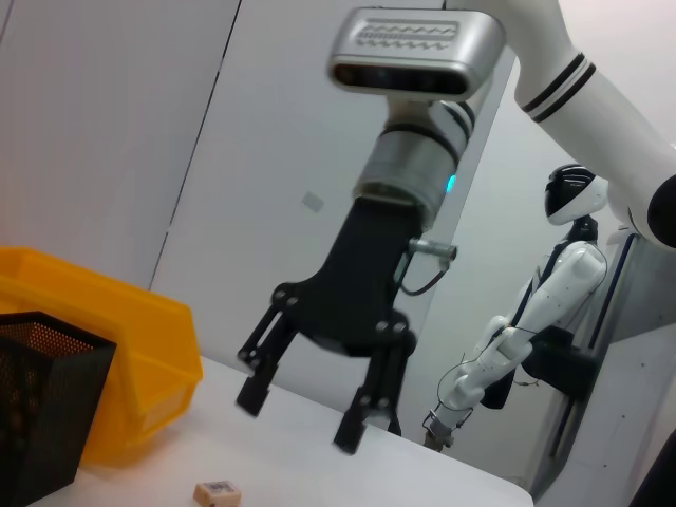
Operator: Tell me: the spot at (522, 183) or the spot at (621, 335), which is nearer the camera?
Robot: The spot at (621, 335)
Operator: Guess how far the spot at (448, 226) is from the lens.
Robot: 0.93 m
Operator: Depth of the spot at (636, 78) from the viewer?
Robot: 2.60 m
